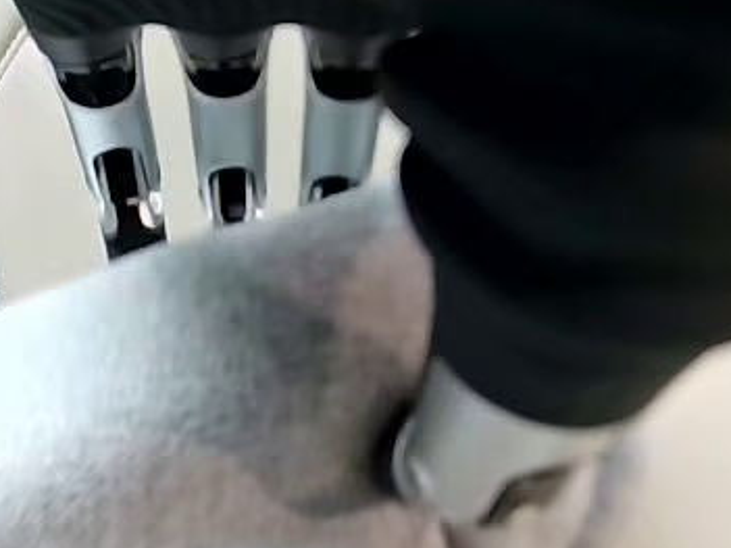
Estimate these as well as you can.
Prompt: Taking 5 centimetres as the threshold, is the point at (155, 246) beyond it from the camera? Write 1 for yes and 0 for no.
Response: 1

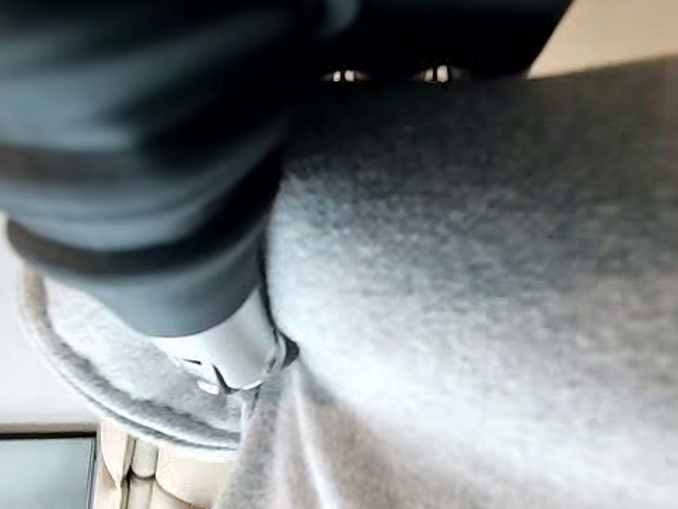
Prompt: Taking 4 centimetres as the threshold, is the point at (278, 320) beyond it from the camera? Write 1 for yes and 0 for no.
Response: 1

